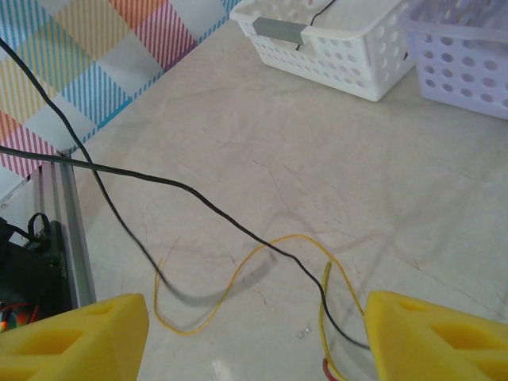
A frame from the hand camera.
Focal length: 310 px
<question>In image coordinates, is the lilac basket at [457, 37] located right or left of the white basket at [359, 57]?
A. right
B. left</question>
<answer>A. right</answer>
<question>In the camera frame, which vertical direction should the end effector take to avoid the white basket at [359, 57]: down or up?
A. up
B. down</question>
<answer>B. down</answer>
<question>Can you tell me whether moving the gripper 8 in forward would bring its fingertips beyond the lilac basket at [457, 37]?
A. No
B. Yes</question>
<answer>B. Yes</answer>
